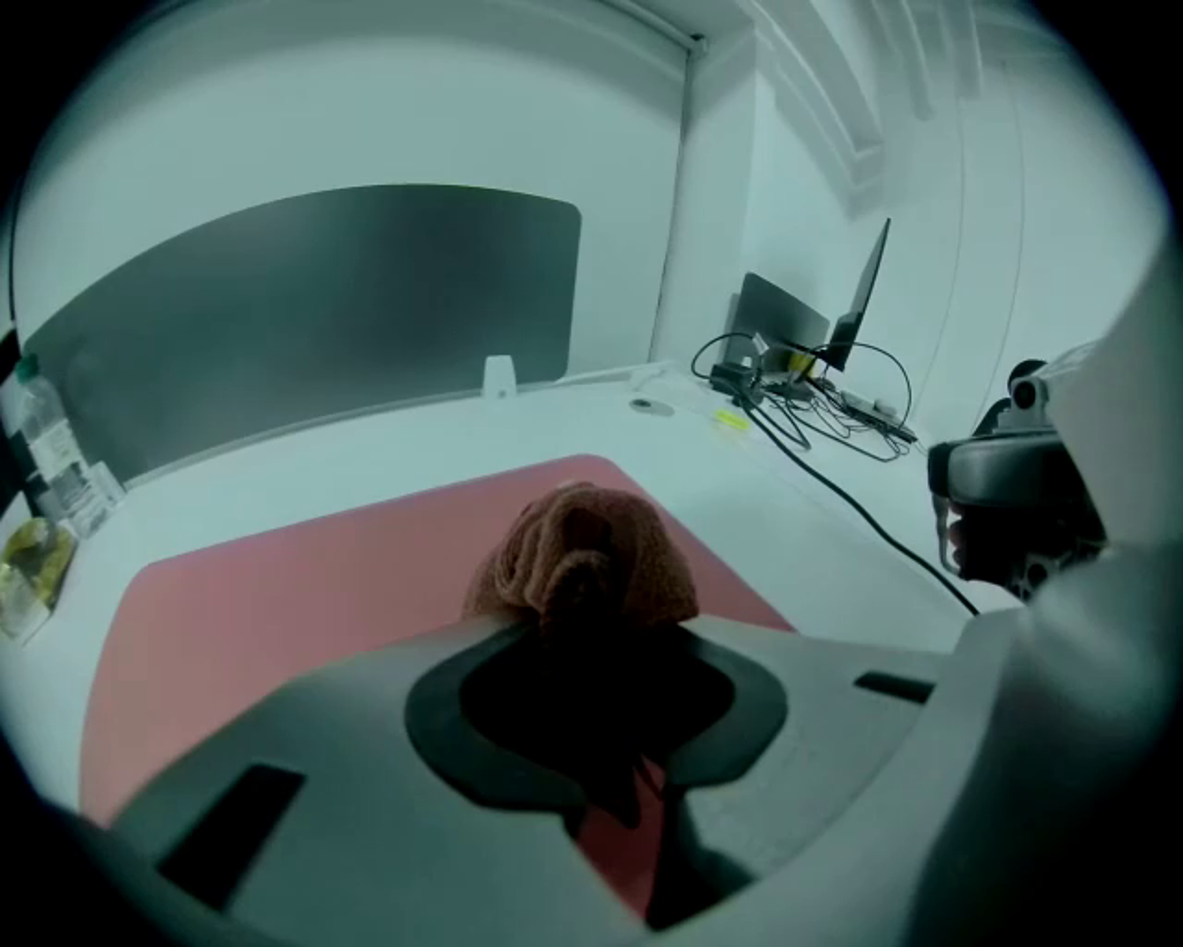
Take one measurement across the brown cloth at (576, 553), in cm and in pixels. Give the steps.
Physical size ≈ 4.7 cm
Edge pixels: (571, 485), (582, 627)
Size in pixels = √((582 - 571)² + (627 - 485)²) = 142 px
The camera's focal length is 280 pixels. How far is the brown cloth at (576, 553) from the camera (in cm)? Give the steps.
Distance = focal length × physical size / size in pixels = 280 × 4.7 / 142 = 9.3 cm
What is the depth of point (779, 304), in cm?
59.8
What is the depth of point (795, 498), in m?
0.242
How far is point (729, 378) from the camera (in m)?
0.380
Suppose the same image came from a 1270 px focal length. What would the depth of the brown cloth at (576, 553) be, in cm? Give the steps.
Distance = focal length × physical size / size in pixels = 1270 × 4.7 / 142 = 42.0 cm
